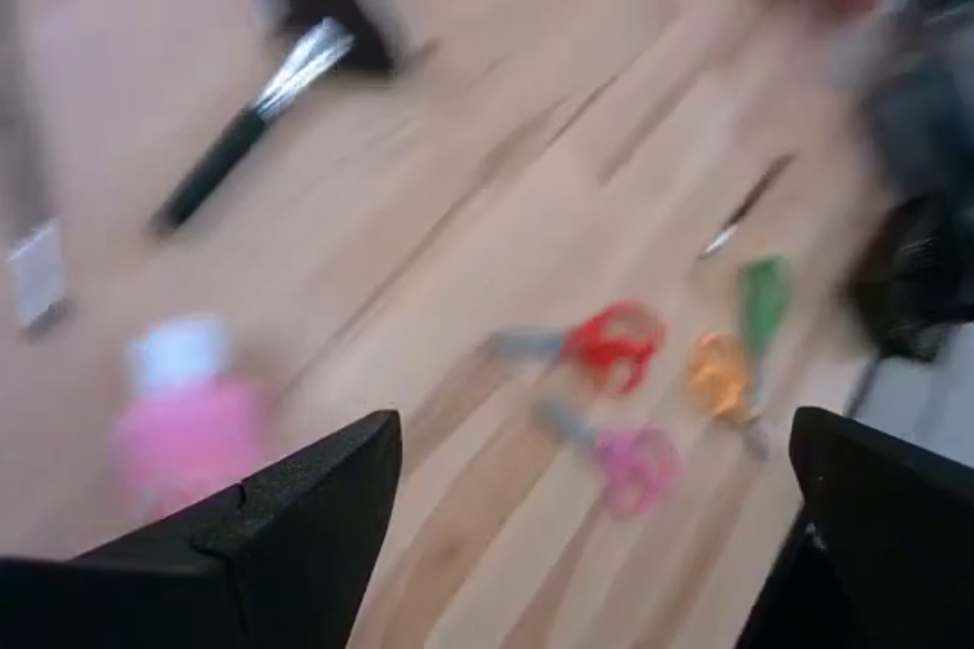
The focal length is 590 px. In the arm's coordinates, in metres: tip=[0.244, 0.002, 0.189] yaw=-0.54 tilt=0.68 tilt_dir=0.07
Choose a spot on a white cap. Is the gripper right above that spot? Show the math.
White cap: pixel (181, 354)
Where the gripper would land: (330, 378)
Error right in the picture: about -0.062 m
Error up in the picture: about 0.013 m
Picture right, in the arm's axes = (cos(yaw), sin(yaw)) = (cos(-0.54), sin(-0.54)) = (0.858, -0.514)
Picture up, in the arm's axes = (-sin(yaw), cos(yaw)) = (0.514, 0.858)
Move = error right * picture right + error up * picture up = -0.062 * (0.858, -0.514) + 0.013 * (0.514, 0.858) = (-0.047, 0.043) m
Goal = tip + move = (0.244, 0.002) + (-0.047, 0.043) = (0.197, 0.045) m
Length of the move = sqrt((-0.047)^2 + 0.043^2) = 0.064 m
Lined up (within 0.02 m)? 0.064 >= 0.02, so no
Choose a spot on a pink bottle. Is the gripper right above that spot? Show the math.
Pink bottle: pixel (192, 422)
Where the gripper would land: (330, 378)
Error right in the picture: about -0.060 m
Error up in the picture: about -0.011 m
Picture right, in the arm's axes = (cos(yaw), sin(yaw)) = (cos(-0.54), sin(-0.54)) = (0.858, -0.514)
Picture up, in the arm's axes = (-sin(yaw), cos(yaw)) = (0.514, 0.858)
Move = error right * picture right + error up * picture up = -0.060 * (0.858, -0.514) + (-0.011) * (0.514, 0.858) = (-0.057, 0.021) m
Goal = tip + move = (0.244, 0.002) + (-0.057, 0.021) = (0.187, 0.023) m
Length of the move = sqrt((-0.057)^2 + 0.021^2) = 0.061 m
Lined up (within 0.02 m)? 0.061 >= 0.02, so no
